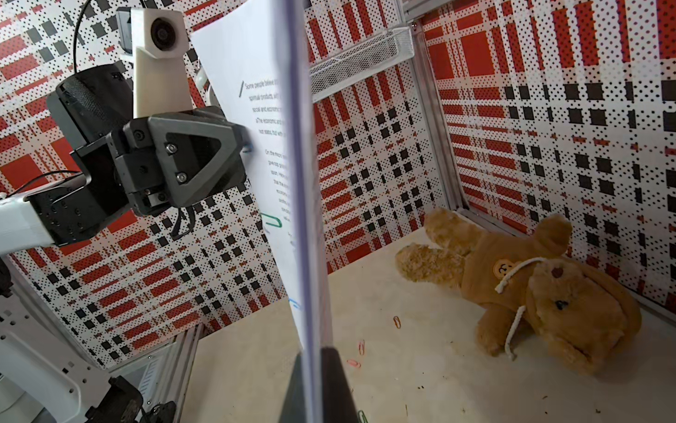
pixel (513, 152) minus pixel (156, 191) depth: 14.7 inches
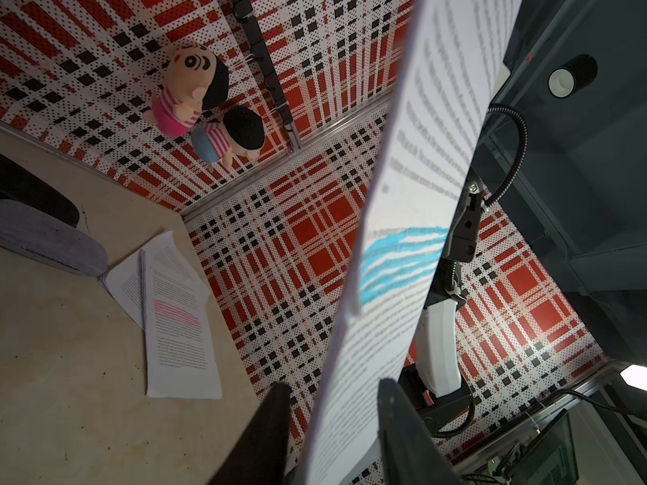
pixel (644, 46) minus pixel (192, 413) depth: 48.8 inches
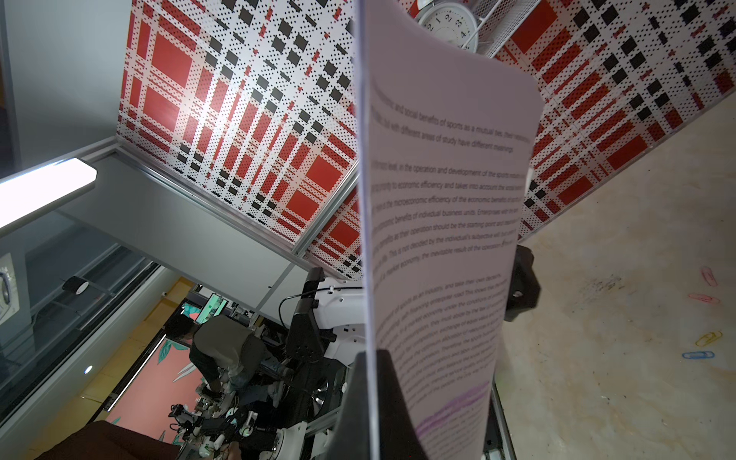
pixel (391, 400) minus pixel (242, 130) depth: -21.1 inches
